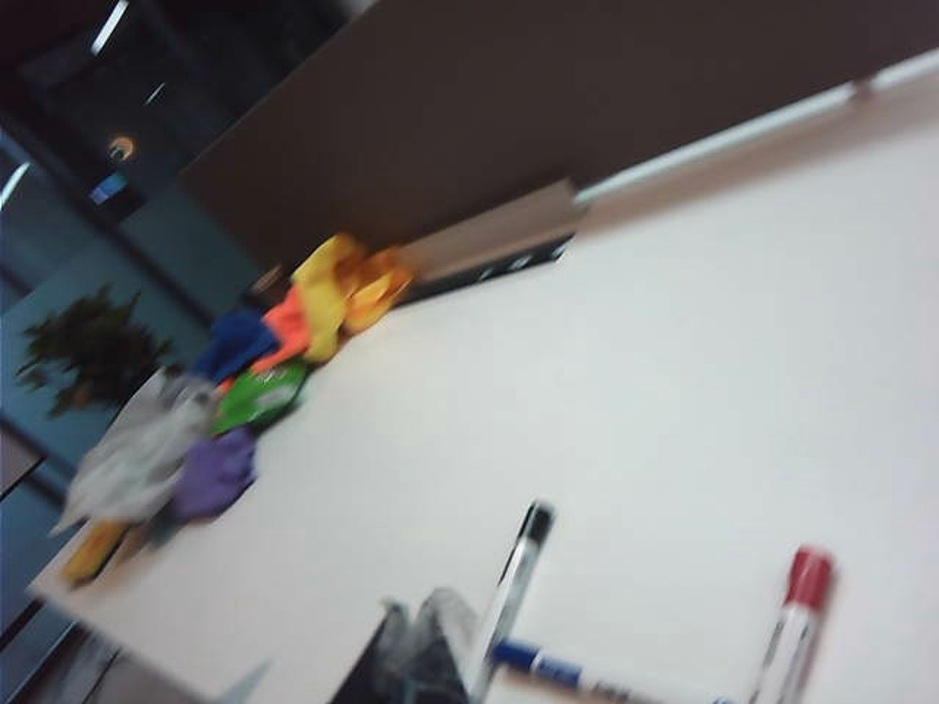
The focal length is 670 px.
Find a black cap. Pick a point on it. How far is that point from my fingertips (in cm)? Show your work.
Where the fingertips would meet: pixel (415, 609), depth ~ 9.6 cm
Black cap: pixel (539, 517), depth ~ 45.3 cm
Forward = object depth - fingertip depth = 45.3 - 9.6 = 35.7 cm
Right of the fingertips ~ 5.0 cm
Down from the fingertips ~ 7.6 cm
Straight-line distance = sqrt(forward**2 + right**2 + down**2) = sqrt(35.7**2 + 5.0**2 + 7.6**2) = 36.8 cm
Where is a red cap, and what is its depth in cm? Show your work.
Position in the image: (810, 575)
Opposite edges: (803, 604), (816, 549)
Size in pixels = sqrt((816 - 803)**2 + (604 - 549)**2) = 57 px
Real size ~ 2.7 cm
Depth = focal length * real size / size in pixels = 670 * 2.7 / 57 = 31.7 cm
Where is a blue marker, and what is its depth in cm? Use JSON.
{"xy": [523, 656], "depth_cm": 37.0}
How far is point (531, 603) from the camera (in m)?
0.413
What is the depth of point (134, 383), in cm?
105.2
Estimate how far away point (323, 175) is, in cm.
102.3
